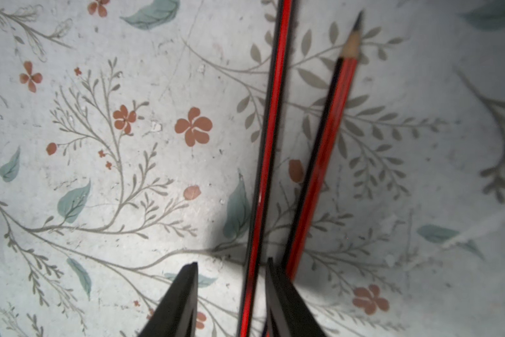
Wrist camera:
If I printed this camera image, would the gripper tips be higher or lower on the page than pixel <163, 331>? Higher.
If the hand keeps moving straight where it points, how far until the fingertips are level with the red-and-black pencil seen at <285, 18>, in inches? 1.2in.
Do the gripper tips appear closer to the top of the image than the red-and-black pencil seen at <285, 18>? No.
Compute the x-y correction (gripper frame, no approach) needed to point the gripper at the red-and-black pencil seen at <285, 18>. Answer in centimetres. 1.8cm right, 9.3cm up.
